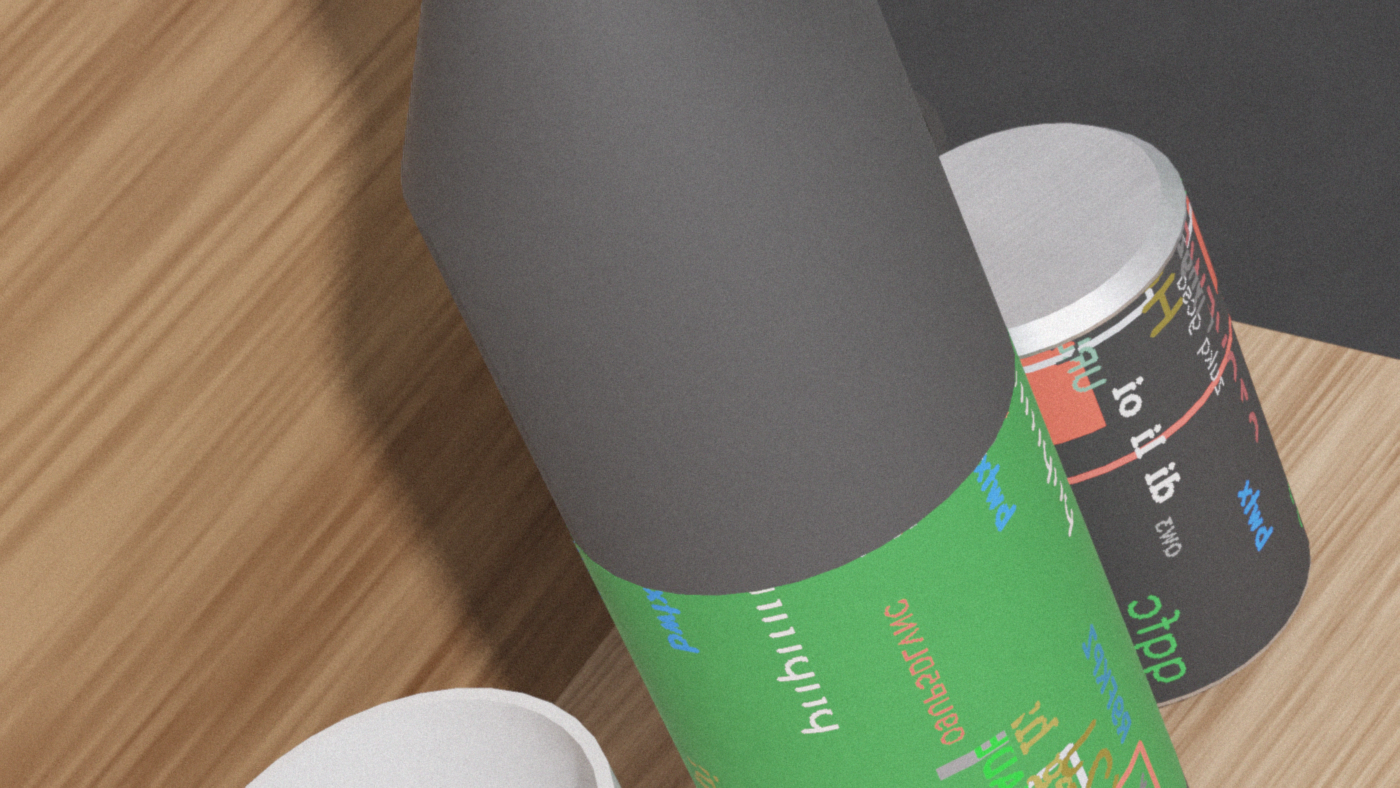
Does pixel (x=671, y=601) sit beyond the 30 centimeters mark from the camera? True or false?
=> True.
Please give distance of pixel (x=620, y=66) from pixel (x=671, y=601). Round it.
=> 11 centimeters.
Can you tell how far pixel (x=81, y=781) is from the camera? Round it.
=> 88 centimeters.
Is pixel (x=620, y=66) farther from the camera than pixel (x=1111, y=682)? True or false?
=> False.
Tell me the distance from the viewpoint to pixel (x=118, y=572). Round it.
=> 88 centimeters.
Work out how far pixel (x=893, y=174) is from the camera's viewpoint. Round it.
=> 72 centimeters.
Estimate the camera's range to pixel (x=194, y=227). Round it.
=> 88 centimeters.
What is the Euclidean distance between pixel (x=1111, y=682) and pixel (x=893, y=174)? Round it.
=> 13 centimeters.
